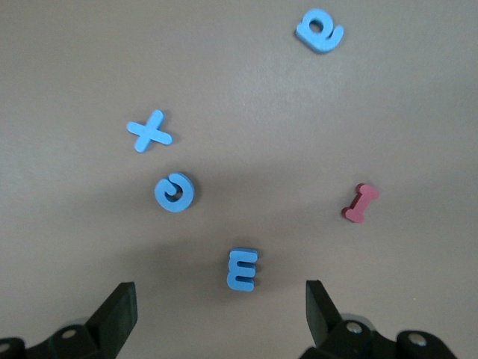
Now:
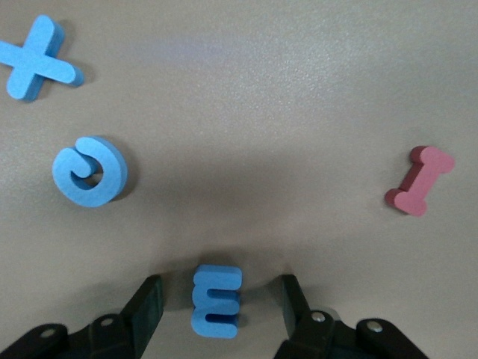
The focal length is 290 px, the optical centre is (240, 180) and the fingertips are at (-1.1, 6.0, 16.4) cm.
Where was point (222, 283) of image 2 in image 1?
[246, 258]
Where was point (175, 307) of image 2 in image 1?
[217, 271]
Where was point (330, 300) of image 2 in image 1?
[309, 271]
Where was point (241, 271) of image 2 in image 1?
[257, 251]
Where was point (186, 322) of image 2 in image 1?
[223, 279]
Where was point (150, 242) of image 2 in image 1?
[205, 232]
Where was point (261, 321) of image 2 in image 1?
[267, 282]
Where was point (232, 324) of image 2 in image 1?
[251, 283]
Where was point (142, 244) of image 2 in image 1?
[200, 233]
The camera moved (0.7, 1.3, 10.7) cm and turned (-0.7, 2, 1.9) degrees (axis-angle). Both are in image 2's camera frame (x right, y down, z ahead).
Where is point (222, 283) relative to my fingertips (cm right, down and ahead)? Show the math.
In image 1: (246, 258)
Lens distortion: small
With the camera's turn undone = (246, 258) rotated by (0.7, -2, -1.9) degrees = (238, 254)
Disparity in y = 254 - 283 = -29 px
Pixels from centre = 254 - 180 = 74 px
Depth = (focal length * move down - pixels from centre * move ahead) / disparity = (290 * 1.3 - 74 * 10.7) / (-29) = (377 - 791.8) / (-29) = -414.8 / (-29) = 14.3 cm
Right of the camera = (x - centre x) * depth / focal length = (222 - 240) * 14.3 / 290 = -0.9 cm
Down from the camera = (y - centre y) * depth / focal length = (283 - 180) * 14.3 / 290 = 5.1 cm
Offset = (right, down, depth) - fingertips = (-0.9, 5.1, 14.3) - (-1.1, 6.0, 16.4) = (0.2, -0.9, -2.1) cm
Between the fingers? maybe
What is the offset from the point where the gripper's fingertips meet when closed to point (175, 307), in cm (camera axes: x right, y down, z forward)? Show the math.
In image 1: (217, 271)
Lens distortion: small
With the camera's turn undone = (217, 271) rotated by (0.7, -2, -1.9) degrees = (210, 268)
Disparity in y = 268 - 307 = -39 px
Pixels from centre = 268 - 180 = 88 px
Depth = (focal length * move down - pixels from centre * move ahead) / disparity = (290 * 1.3 - 88 * 10.7) / (-39) = (377 - 941.6) / (-39) = -564.6 / (-39) = 14.5 cm
Right of the camera = (x - centre x) * depth / focal length = (175 - 240) * 14.5 / 290 = -3.2 cm
Down from the camera = (y - centre y) * depth / focal length = (307 - 180) * 14.5 / 290 = 6.3 cm
Offset = (right, down, depth) - fingertips = (-3.2, 6.3, 14.5) - (-1.1, 6.0, 16.4) = (-2.1, 0.3, -1.9) cm
Between the fingers? maybe
